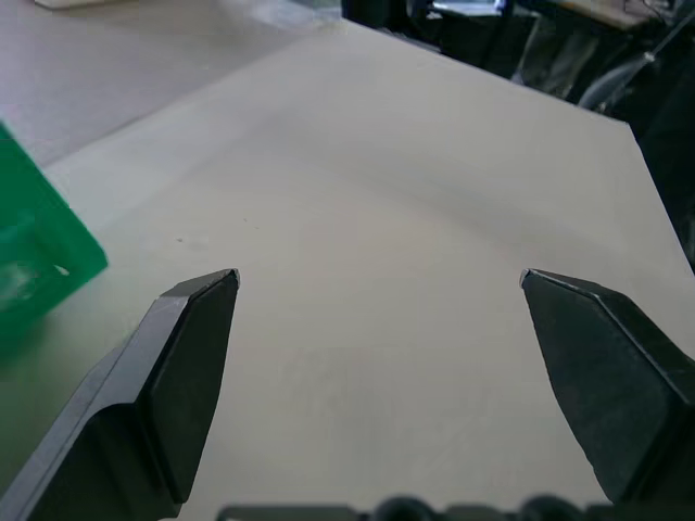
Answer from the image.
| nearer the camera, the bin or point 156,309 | point 156,309 |
